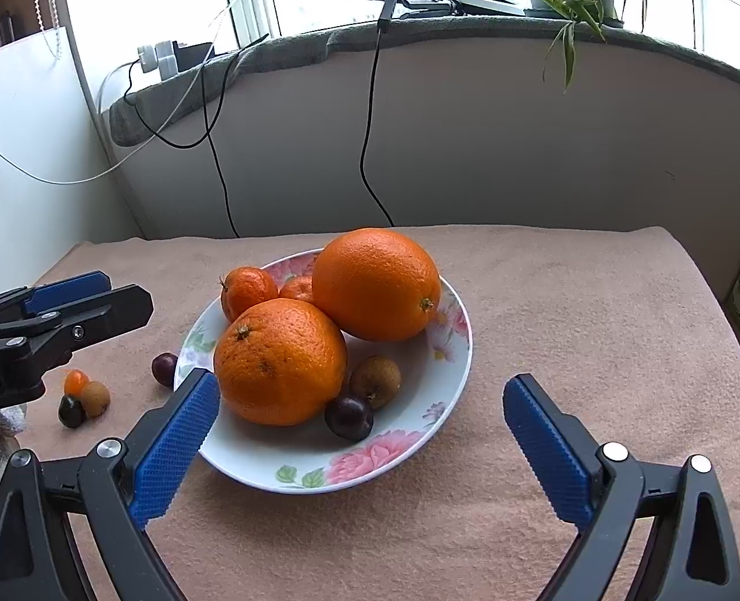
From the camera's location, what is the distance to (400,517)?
149 millimetres

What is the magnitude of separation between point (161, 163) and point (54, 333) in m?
0.508

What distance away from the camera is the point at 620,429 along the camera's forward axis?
0.507ft

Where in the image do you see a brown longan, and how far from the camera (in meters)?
(375, 381), 0.182 meters

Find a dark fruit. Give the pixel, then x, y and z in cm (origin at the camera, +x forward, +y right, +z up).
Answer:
(70, 411), at (19.4, -22.9, -9.3)

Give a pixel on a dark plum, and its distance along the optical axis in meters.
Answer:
(350,417), 0.165 meters

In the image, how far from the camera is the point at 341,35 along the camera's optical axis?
12.81 inches

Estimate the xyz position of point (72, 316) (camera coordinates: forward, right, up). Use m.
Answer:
(0.104, -0.116, -0.009)

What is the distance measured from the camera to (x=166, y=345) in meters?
0.262

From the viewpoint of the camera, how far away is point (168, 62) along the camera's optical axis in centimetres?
39.8

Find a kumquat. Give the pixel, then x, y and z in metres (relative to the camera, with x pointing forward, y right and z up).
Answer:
[75,381], at (0.218, -0.244, -0.074)

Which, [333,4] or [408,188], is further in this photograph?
[333,4]

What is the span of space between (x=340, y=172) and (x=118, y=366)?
346mm

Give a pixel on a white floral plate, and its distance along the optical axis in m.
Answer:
(449, 355), 0.188 m

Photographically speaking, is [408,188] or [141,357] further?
[408,188]

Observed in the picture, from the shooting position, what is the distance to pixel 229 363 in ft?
0.542

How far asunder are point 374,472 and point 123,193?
685mm

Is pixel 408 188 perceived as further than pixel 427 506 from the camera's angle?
Yes

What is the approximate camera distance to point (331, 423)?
169 mm

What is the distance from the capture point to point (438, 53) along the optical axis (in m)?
0.324

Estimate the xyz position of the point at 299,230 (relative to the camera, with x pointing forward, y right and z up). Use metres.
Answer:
(0.514, -0.104, 0.102)

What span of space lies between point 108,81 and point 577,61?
0.753 meters
